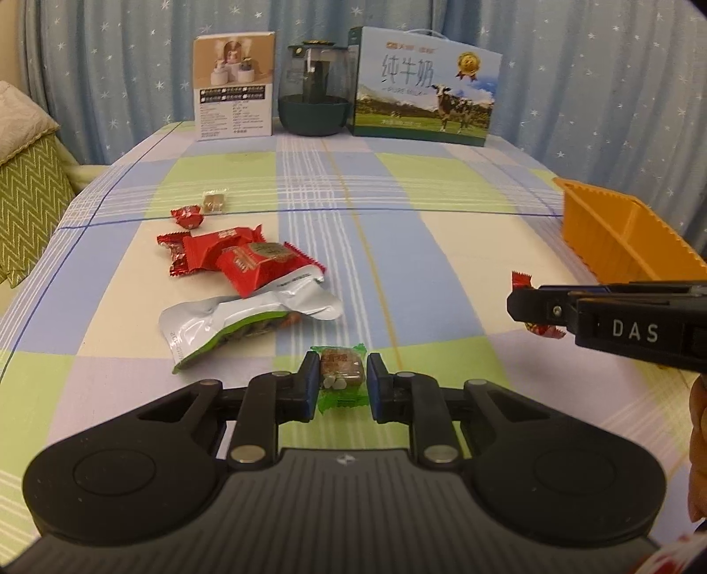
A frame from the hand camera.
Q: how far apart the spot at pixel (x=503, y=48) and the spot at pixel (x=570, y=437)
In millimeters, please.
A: About 876 millimeters
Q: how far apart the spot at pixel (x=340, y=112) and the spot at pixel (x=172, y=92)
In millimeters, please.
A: About 626 millimeters
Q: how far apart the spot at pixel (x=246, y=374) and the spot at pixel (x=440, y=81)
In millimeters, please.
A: About 561 millimeters
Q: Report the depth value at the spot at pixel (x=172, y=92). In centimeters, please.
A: About 76.6 centimeters
